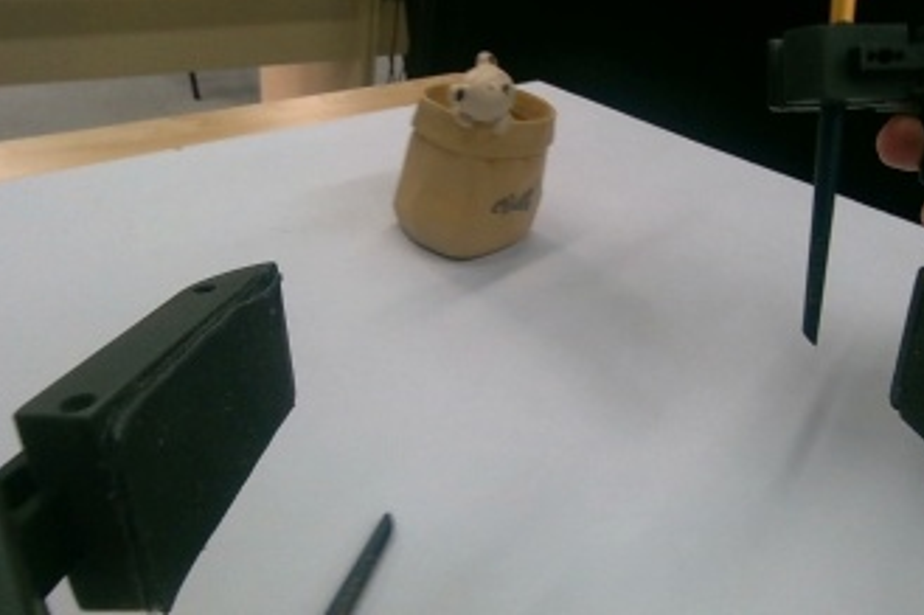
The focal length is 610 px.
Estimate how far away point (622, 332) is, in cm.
30.6
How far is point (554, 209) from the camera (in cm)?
41.2
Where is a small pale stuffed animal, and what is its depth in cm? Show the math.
Pixel: (484, 91)
Edge pixels: (477, 121), (488, 55)
Span in pixels = √((488 - 477)² + (121 - 55)²) = 67 px
Real span ≈ 3.3 cm
Distance = focal length × real span / span in pixels = 610 × 3.3 / 67 = 30.0 cm
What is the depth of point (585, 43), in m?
1.109
